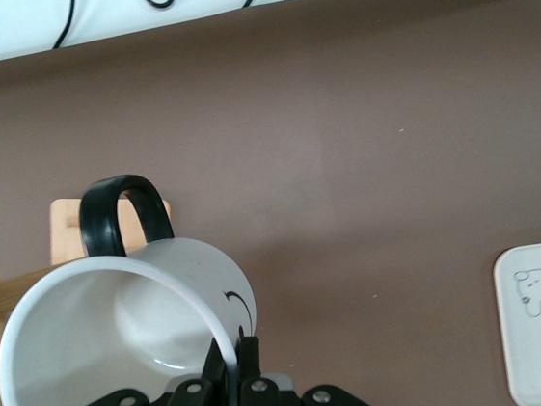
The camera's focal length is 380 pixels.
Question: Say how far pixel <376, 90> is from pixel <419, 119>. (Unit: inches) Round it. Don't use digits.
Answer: Three inches

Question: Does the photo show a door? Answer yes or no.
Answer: No

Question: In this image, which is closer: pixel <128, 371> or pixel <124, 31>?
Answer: Pixel <128, 371>

